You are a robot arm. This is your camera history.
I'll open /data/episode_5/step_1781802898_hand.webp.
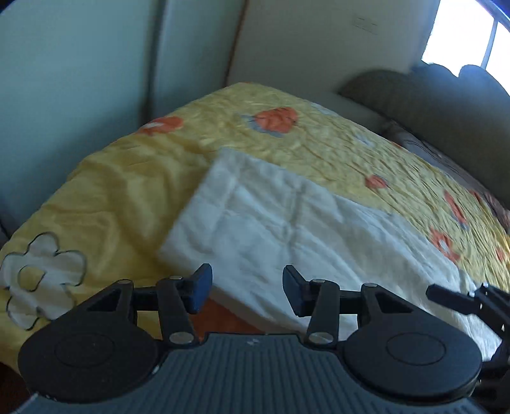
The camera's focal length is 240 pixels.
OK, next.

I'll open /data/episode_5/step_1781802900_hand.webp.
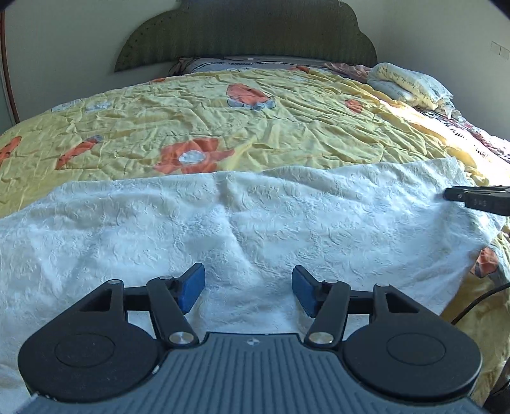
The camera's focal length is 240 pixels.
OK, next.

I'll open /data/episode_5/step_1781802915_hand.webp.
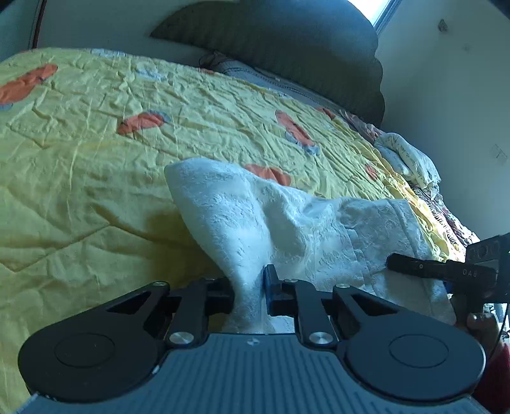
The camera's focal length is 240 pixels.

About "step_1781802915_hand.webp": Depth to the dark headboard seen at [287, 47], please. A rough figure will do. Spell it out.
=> one hundred twenty-three centimetres
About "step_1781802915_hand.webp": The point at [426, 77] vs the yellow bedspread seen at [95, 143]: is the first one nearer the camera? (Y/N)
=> N
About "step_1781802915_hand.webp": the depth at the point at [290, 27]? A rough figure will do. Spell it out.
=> one hundred twelve centimetres
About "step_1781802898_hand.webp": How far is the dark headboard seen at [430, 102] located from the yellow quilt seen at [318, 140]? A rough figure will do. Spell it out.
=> one hundred twenty-eight centimetres
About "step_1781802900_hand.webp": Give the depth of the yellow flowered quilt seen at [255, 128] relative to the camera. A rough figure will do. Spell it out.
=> thirty-three centimetres
